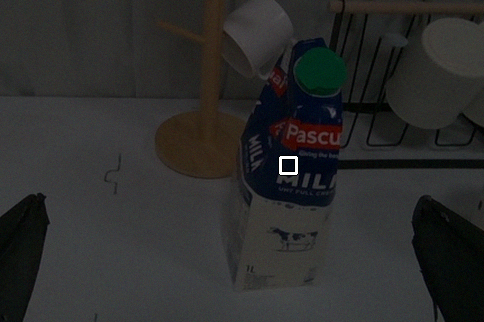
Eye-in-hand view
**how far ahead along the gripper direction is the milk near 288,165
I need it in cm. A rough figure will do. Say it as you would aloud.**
Fifteen centimetres.

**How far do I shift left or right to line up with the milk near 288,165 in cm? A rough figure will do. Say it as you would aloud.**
Right six centimetres.

